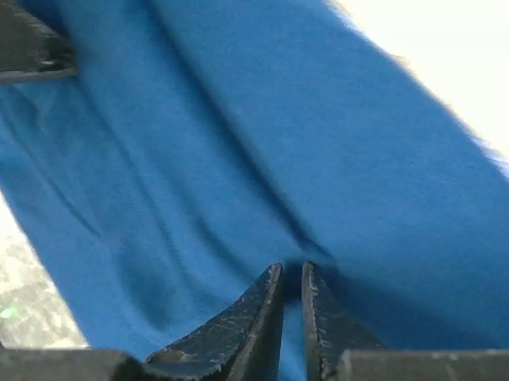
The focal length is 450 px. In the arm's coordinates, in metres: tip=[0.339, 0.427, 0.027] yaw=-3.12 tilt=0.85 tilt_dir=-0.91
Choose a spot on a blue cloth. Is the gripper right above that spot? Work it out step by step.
Blue cloth: at (233, 135)
Going straight down, the gripper lands at: (292, 275)
Gap right in the picture ≈ -0.027 m
Gap up in the picture ≈ 0.046 m
Picture right, in the arm's axes = (cos(yaw), sin(yaw)) = (cos(-3.12), sin(-3.12)) = (-1.000, -0.022)
Picture up, in the arm's axes = (-sin(yaw), cos(yaw)) = (0.022, -1.000)
Move = gap right × picture right + gap up × picture up = -0.027 × (-1.000, -0.022) + 0.046 × (0.022, -1.000) = (0.028, -0.045) m
New position = tip + move = (0.339, 0.427) + (0.028, -0.045) = (0.367, 0.382) m
Distance to move = √(0.028² + (-0.045)²) = 0.053 m
Lined up (within 0.02 m)? 0.053 ≥ 0.02, so no
